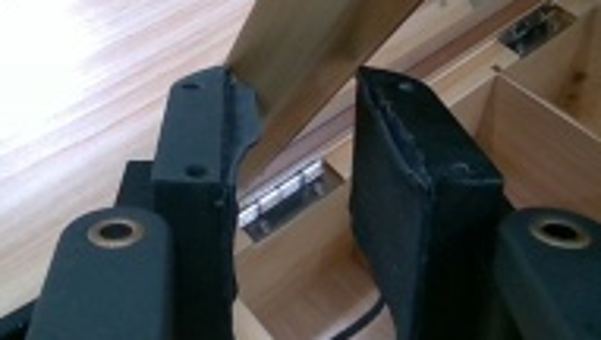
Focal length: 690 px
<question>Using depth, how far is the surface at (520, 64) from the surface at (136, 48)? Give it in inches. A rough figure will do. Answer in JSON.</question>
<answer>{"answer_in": 8}</answer>
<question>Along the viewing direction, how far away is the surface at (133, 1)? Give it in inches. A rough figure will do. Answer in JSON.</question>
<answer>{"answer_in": 16}</answer>
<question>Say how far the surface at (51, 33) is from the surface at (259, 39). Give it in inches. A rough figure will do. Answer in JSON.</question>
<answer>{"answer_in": 13}</answer>
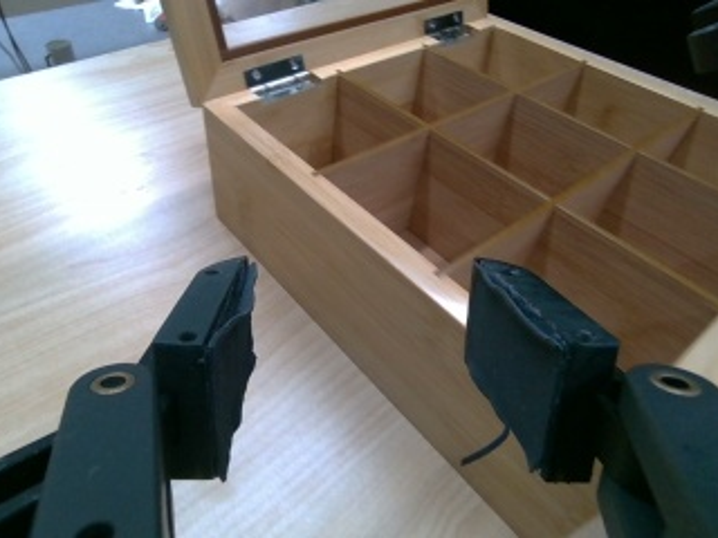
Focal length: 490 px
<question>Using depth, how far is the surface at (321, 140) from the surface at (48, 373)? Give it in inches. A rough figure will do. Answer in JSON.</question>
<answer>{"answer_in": 7}</answer>
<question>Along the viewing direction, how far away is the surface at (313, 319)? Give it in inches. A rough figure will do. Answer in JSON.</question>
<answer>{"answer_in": 10}</answer>
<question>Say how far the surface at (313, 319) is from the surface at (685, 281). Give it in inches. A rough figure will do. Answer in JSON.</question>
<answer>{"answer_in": 6}</answer>
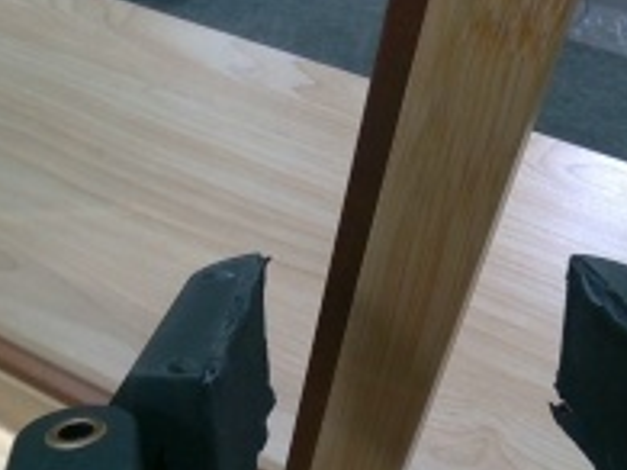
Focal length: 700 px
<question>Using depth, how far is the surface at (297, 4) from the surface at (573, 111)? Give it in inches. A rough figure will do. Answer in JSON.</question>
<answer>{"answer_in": 25}</answer>
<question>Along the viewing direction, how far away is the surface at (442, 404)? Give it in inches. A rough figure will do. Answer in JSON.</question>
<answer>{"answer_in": 10}</answer>
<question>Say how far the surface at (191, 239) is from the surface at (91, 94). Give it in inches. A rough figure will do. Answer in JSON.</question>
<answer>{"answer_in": 5}</answer>
